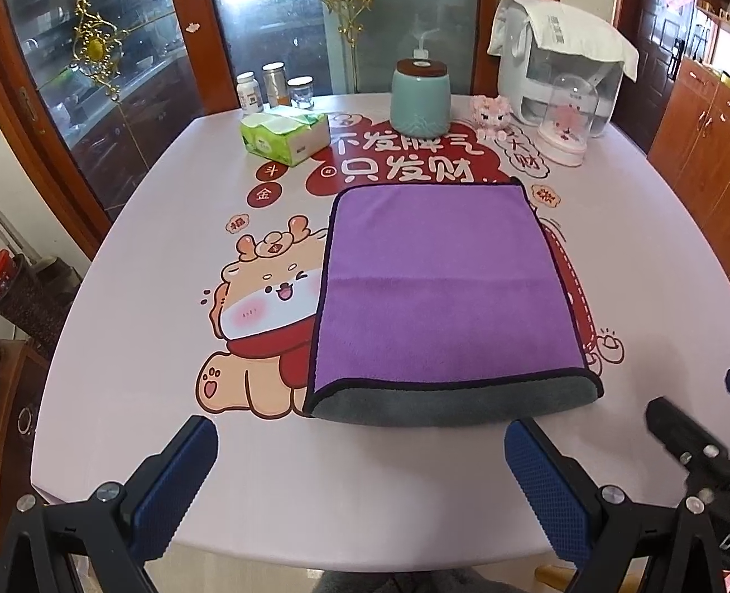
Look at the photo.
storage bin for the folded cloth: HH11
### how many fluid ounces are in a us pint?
16 fluid ounces

### Report the depth value at the pink toy seen at (491, 112). (Unit: inches)
21.2 inches.

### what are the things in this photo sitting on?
a table with a pale pink printed cover

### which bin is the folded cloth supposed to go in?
bin HH11

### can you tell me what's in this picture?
a purple cloth with dark edging lies on a pale pink cartoon-printed table, with a green tissue pack, a teal container and some jars behind it and black gripper jaws in front.

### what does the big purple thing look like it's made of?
it looks like soft, fuzzy fabric.

